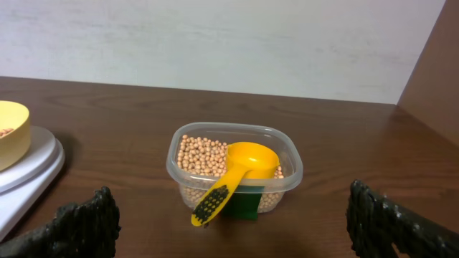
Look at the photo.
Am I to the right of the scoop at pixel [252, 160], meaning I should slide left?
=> No.
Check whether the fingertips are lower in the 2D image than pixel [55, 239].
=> No.
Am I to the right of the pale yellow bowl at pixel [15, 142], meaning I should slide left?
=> Yes.
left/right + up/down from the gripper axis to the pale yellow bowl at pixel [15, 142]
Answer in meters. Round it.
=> Left by 0.24 m, then down by 0.05 m.
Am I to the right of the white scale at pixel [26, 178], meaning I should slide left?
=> Yes.
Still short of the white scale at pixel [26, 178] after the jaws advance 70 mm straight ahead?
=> Yes.
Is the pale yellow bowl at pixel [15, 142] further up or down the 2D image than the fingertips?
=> Up.
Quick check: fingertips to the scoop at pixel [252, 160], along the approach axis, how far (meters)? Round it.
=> 0.18 m.
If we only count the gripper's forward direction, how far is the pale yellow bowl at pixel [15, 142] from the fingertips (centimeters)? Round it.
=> 16 cm.
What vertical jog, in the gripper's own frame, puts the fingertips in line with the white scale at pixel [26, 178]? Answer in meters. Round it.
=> Down by 0.09 m.
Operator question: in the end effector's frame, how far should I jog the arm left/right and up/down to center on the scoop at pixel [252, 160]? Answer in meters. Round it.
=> Right by 0.03 m, then down by 0.09 m.
